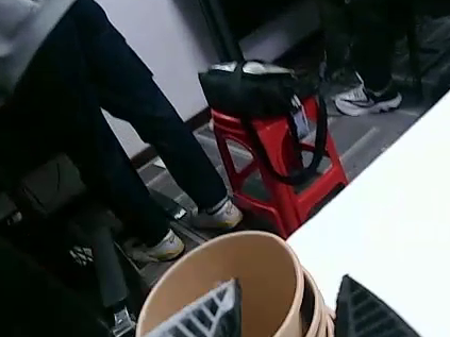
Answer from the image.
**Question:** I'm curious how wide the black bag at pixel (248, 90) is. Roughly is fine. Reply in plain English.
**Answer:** Maybe 0.2 m.

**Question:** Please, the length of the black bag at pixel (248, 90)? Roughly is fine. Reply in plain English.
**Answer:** I'd guess 0.4 m.

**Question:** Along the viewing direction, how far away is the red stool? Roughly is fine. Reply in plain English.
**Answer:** That's 1.6 m.

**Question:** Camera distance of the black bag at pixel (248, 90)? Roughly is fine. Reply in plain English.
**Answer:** 1.4 m or so.

